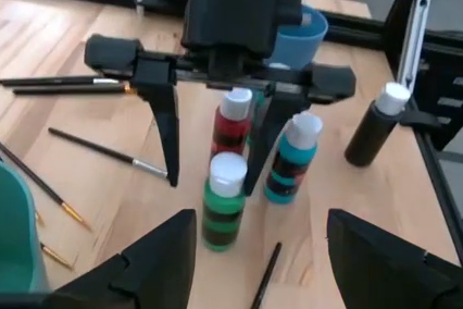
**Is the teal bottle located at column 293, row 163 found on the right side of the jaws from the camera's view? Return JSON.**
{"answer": true}

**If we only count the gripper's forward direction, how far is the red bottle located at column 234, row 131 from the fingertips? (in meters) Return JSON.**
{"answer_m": 0.219}

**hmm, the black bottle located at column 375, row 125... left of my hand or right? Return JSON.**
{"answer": "right"}

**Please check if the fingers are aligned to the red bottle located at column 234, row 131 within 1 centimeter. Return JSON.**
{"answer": false}

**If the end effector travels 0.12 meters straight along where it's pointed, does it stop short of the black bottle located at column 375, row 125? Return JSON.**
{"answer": true}

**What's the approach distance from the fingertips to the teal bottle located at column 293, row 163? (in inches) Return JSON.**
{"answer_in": 7.9}

